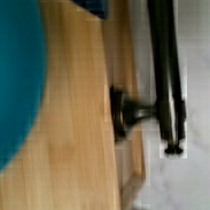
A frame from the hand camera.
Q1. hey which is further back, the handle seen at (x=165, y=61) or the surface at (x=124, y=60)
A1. surface at (x=124, y=60)

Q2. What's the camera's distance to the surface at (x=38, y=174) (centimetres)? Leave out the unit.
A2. 27.7

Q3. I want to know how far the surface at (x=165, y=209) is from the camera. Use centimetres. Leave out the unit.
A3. 38.2

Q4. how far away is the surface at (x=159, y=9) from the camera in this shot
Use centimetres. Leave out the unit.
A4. 28.3

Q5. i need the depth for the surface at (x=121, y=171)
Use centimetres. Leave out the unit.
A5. 29.3

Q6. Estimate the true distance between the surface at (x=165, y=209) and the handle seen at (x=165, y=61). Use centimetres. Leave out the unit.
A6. 17.9

